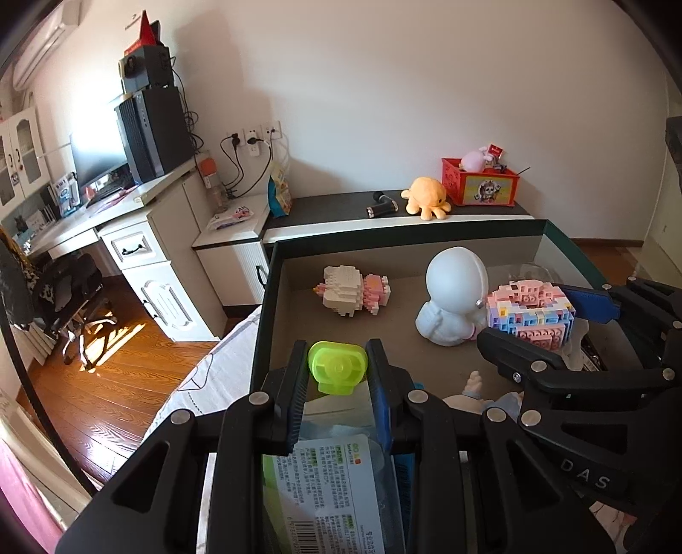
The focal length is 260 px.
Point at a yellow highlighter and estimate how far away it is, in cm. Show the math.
Position in the image: (338, 367)
Edge pixels: (333, 395), (340, 342)
Apparent size = sqrt((340 - 333)^2 + (395 - 342)^2) = 53 px
Physical size ≈ 2.3 cm
Depth = focal length * physical size / apparent size = 260 * 2.3 / 53 = 11.3 cm
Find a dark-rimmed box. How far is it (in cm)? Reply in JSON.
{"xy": [270, 295], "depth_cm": 16.9}
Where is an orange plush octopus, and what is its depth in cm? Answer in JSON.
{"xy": [427, 203], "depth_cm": 91.7}
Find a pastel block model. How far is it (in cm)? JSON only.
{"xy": [532, 310], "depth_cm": 10.5}
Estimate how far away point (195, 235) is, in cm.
94.7
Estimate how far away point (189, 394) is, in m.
0.166
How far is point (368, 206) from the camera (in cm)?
104.5
